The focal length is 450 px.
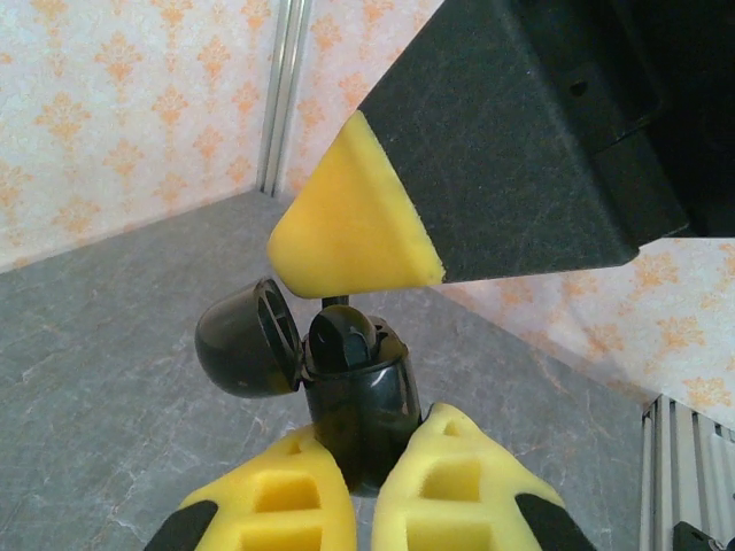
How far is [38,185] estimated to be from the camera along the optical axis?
512mm

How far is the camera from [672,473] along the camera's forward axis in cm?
52.3

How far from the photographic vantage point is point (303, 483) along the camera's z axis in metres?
0.068

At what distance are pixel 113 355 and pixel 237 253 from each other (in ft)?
0.784

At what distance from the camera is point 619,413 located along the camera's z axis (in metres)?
0.584

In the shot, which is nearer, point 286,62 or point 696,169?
point 696,169

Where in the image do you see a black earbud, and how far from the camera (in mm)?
(342, 335), 77 mm

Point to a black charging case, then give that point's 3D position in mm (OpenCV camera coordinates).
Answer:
(362, 396), at (0, 20, 74)

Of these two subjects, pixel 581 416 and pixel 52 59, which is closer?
pixel 52 59

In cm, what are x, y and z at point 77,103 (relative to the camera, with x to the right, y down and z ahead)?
(-32.3, -19.6, 50.8)

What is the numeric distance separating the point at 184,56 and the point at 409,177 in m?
0.631

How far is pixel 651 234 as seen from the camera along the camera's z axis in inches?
3.10

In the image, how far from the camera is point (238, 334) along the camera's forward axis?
0.256 ft

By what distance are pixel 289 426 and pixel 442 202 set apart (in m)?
0.407

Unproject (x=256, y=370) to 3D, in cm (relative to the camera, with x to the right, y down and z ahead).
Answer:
(-1.8, 1.6, 7.7)

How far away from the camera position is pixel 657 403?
63.0cm

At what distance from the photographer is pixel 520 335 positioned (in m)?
0.722
